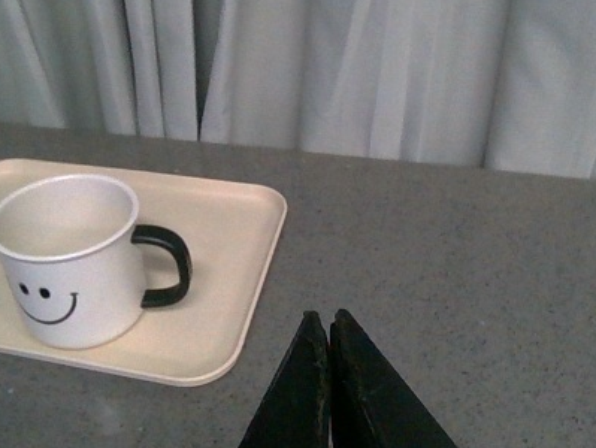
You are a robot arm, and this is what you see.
Depth-wise, the mug near (x=67, y=260) or the surface at (x=102, y=108): which comes first? the mug near (x=67, y=260)
Depth-wise, the surface at (x=536, y=411) or the surface at (x=466, y=118): which comes first? the surface at (x=536, y=411)
Depth-wise, the surface at (x=445, y=130) or the surface at (x=60, y=266): which comes first? the surface at (x=60, y=266)
Depth-wise, the surface at (x=67, y=157) or the surface at (x=212, y=394): which comes first? the surface at (x=212, y=394)
Distance between the mug near (x=67, y=260) and the surface at (x=60, y=266) please ~0.7 cm
How long would a straight line from the surface at (x=67, y=157) to the surface at (x=536, y=411) be? ~49.7 cm
The surface at (x=212, y=394) from the surface at (x=102, y=108), distance? ~40.3 cm
